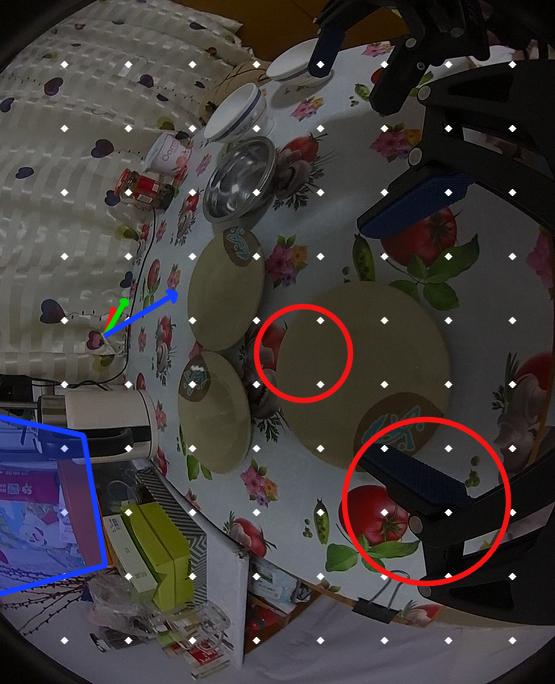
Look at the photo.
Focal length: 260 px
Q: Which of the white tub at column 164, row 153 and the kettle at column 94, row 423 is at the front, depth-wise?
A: kettle
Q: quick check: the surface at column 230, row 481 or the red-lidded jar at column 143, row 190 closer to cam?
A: surface at column 230, row 481
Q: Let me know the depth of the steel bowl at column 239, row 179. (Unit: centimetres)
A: 30.5
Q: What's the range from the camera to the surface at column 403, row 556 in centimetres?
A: 15.7
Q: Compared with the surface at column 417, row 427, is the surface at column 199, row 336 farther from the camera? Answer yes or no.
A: Yes.
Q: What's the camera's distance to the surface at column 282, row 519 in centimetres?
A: 23.9
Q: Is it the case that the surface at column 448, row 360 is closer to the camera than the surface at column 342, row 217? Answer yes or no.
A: Yes.
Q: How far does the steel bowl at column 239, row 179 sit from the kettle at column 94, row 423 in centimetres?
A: 44.5
